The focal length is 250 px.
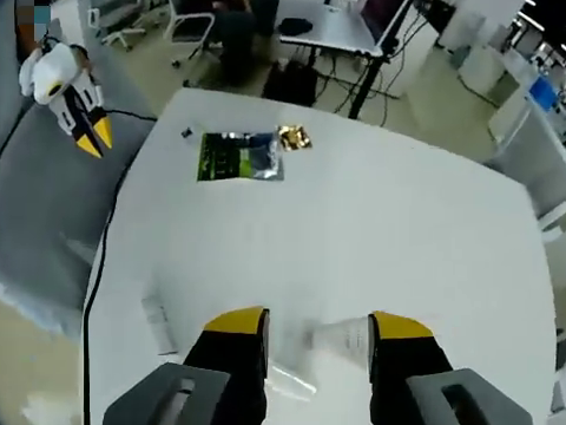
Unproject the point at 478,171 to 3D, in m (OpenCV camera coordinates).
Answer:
(0.568, -0.114, 0.563)

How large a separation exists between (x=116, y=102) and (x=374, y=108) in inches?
72.43

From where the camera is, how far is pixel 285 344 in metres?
0.33

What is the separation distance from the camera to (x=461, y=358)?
32.9cm

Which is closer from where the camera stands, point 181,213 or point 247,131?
point 181,213

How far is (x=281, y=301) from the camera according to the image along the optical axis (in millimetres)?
355

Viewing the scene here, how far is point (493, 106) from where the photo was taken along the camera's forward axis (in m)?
2.41

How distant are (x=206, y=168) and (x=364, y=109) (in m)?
1.65

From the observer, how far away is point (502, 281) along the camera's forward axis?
41.3 cm

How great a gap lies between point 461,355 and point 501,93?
152.92 inches

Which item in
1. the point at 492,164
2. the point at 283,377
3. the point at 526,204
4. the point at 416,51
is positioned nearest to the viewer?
the point at 283,377

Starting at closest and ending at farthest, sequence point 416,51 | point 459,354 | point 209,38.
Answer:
point 459,354, point 209,38, point 416,51

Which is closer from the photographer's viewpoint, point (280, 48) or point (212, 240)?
point (212, 240)

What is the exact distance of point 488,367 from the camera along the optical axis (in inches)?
12.47

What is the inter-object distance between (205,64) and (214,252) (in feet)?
6.18

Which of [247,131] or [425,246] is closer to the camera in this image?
[425,246]

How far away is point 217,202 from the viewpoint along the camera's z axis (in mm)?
410

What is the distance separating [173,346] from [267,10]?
2.15 meters

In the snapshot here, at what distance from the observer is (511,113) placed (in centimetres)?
163.9

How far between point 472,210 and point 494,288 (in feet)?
0.68

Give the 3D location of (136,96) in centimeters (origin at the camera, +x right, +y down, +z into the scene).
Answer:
(-32.0, -23.5, 42.1)

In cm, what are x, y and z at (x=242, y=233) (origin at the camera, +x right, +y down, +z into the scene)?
(-6.5, 3.3, 39.3)

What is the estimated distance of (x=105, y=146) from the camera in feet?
1.19
